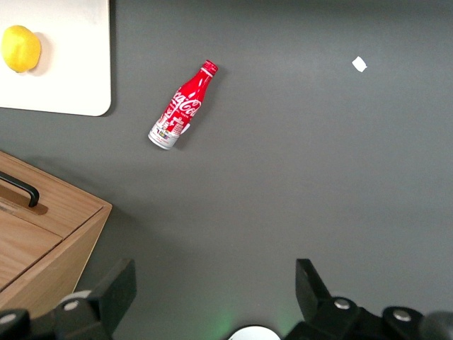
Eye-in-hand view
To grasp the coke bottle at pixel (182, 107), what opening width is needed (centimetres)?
5.2 cm

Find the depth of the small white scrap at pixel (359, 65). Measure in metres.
0.542 m

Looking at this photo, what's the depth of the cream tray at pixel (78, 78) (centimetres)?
54.0 cm

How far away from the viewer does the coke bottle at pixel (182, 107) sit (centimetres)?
50.2 cm

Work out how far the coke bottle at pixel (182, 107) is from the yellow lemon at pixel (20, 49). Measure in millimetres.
309 mm

